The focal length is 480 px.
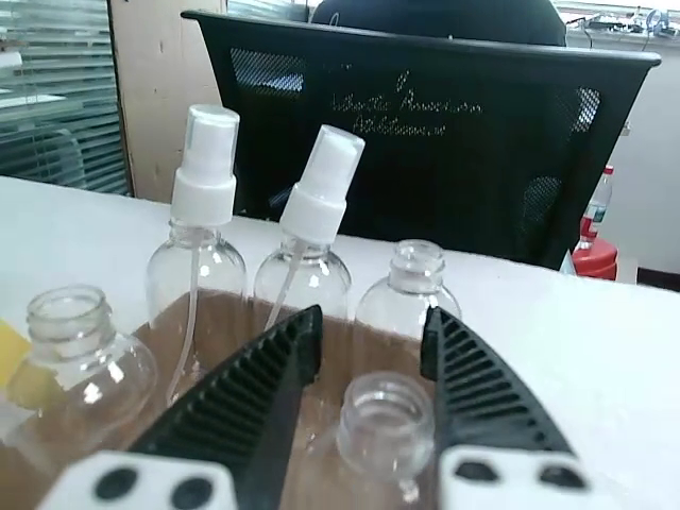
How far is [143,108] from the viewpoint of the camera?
3.654ft

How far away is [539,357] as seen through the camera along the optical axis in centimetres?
33.4

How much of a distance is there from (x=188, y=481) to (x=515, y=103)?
1.572 ft

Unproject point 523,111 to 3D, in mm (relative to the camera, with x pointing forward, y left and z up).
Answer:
(477, -186, 137)

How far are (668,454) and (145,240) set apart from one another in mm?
409

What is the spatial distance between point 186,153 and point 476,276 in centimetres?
32.5

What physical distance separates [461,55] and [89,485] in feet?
1.465

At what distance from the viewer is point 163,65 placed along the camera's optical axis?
3.684ft

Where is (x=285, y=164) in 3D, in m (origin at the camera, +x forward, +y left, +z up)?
(0.597, 0.061, 0.107)

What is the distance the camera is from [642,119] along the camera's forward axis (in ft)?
5.810

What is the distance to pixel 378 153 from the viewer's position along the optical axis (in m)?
0.539

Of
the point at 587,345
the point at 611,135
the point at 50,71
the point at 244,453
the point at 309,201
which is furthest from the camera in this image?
the point at 50,71

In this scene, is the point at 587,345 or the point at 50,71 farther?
the point at 50,71

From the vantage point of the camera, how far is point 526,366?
1.064 feet

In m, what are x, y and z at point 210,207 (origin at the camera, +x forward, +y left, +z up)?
(0.178, 0.046, 0.016)

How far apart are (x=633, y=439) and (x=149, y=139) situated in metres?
1.132

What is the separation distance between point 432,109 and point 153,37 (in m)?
0.839

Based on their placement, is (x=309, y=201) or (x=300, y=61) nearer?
(x=309, y=201)

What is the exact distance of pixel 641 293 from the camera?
422mm

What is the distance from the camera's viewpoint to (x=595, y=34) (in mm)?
1775

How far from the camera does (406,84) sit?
0.479 meters

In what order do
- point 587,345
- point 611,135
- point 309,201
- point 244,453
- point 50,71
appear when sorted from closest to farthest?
1. point 244,453
2. point 309,201
3. point 587,345
4. point 611,135
5. point 50,71

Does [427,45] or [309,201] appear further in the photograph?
[427,45]
